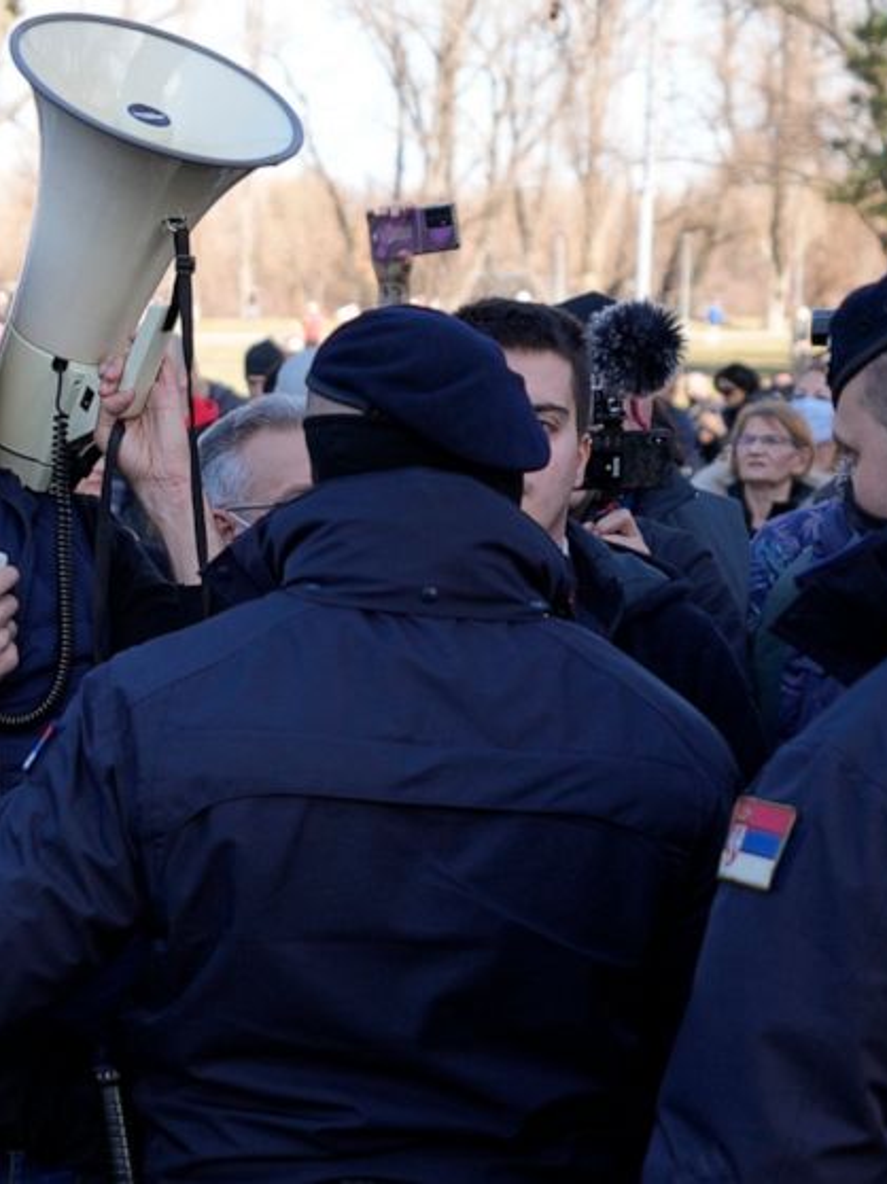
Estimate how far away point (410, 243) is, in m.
4.742
